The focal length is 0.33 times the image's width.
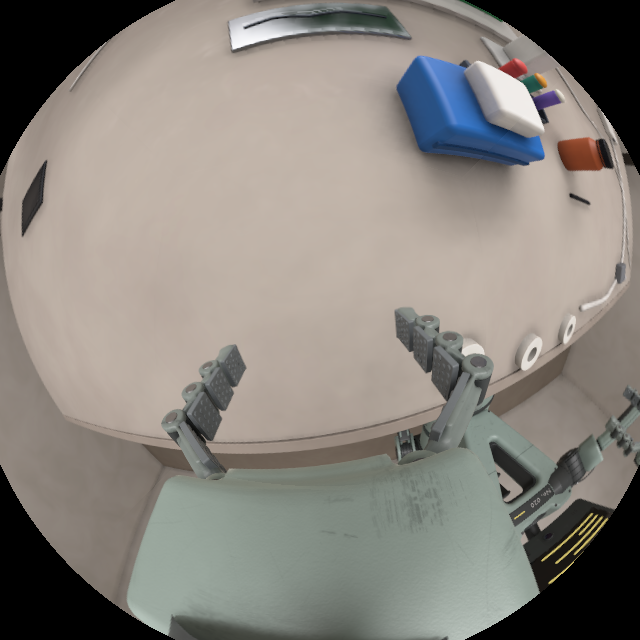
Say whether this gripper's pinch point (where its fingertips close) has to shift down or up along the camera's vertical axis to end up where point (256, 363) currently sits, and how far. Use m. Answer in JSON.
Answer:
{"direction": "down", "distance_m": 0.034}

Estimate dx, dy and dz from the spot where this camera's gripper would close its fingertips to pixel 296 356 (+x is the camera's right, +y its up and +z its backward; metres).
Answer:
(-0.022, -0.024, -0.075)

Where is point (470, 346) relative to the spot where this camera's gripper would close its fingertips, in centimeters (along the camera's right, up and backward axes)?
(18.3, -1.7, -5.9)

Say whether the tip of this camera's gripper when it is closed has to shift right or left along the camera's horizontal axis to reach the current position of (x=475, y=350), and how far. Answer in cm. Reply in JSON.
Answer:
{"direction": "right", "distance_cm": 19.5}

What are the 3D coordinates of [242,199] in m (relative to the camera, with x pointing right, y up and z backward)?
(-0.070, 0.109, -0.162)

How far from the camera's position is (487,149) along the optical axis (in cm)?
10.5

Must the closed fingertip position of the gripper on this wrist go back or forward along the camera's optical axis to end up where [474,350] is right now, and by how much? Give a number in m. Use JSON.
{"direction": "forward", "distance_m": 0.062}

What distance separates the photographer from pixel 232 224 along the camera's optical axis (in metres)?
0.17

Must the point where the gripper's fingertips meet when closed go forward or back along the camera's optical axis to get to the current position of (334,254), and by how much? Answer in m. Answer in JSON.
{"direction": "forward", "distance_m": 0.036}

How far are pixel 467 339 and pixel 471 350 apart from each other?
1.6 cm

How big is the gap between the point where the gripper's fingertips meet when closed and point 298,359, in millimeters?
84

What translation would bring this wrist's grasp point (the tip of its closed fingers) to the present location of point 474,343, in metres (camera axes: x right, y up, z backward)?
(0.192, -0.014, -0.061)

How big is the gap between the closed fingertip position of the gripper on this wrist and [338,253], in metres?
0.09

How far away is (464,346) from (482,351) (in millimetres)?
35

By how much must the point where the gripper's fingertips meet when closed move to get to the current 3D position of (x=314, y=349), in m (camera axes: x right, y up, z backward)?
(-0.003, -0.016, -0.072)

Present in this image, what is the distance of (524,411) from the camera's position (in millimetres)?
1344

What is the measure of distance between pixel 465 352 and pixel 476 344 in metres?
0.02

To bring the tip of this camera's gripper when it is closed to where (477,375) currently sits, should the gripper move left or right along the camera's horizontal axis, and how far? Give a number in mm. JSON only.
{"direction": "right", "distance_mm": 65}

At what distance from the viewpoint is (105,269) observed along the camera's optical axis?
172 mm

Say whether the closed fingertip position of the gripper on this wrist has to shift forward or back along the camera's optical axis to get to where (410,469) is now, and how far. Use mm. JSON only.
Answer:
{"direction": "back", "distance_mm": 116}
